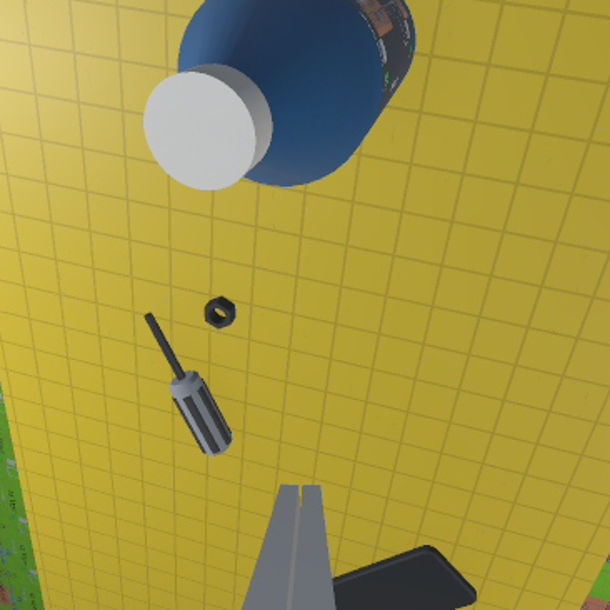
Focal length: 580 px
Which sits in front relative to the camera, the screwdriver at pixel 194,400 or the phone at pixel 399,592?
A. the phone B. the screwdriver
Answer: B
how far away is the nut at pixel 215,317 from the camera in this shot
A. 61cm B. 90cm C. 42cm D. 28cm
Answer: C
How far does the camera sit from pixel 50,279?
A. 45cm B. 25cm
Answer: A
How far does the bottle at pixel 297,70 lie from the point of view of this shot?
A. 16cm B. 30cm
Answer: A
